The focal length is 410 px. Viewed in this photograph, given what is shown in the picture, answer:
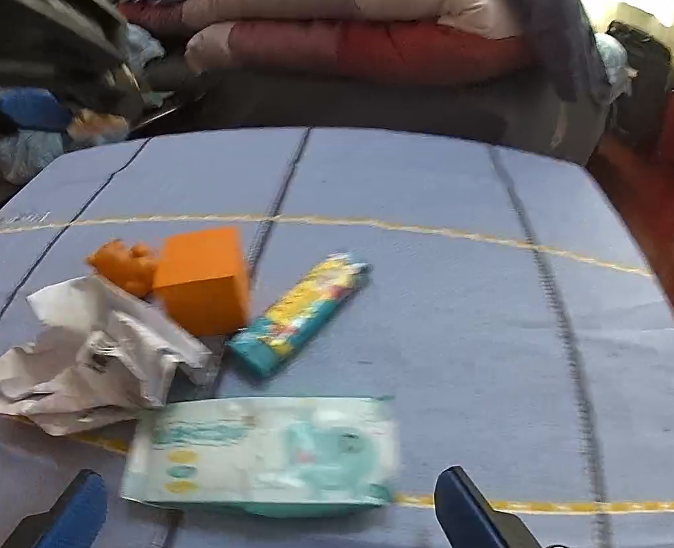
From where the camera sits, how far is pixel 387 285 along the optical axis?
205 mm

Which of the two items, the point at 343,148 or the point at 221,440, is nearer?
the point at 221,440

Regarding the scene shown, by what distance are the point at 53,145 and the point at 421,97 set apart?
50.1 cm

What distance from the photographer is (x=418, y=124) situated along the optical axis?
0.466m

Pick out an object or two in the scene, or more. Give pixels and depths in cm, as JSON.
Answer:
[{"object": "colourful snack wrapper", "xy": [301, 312], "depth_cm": 17.7}, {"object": "pale green wipes packet", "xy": [267, 450], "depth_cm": 12.5}, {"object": "small orange toy", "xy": [122, 262], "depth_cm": 19.2}, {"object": "crumpled white paper", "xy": [91, 365], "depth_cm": 12.9}, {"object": "orange block", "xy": [203, 285], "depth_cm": 16.0}]

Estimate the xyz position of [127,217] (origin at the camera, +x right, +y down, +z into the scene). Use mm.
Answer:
(-148, -46, 264)

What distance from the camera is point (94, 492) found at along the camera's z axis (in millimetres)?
83

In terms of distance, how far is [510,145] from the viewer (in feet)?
1.387

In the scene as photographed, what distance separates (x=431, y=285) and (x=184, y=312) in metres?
0.123

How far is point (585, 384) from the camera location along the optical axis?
0.161m

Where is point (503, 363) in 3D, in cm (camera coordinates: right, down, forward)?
(7.7, 3.7, 17.0)

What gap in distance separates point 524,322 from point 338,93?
43.0 centimetres

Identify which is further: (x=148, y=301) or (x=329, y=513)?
(x=148, y=301)

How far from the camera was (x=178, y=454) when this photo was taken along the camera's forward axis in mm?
123

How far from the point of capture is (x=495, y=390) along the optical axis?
0.522 feet

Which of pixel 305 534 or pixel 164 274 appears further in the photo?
pixel 164 274

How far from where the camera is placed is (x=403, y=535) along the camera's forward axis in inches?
4.52

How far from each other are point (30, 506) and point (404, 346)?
0.590 ft
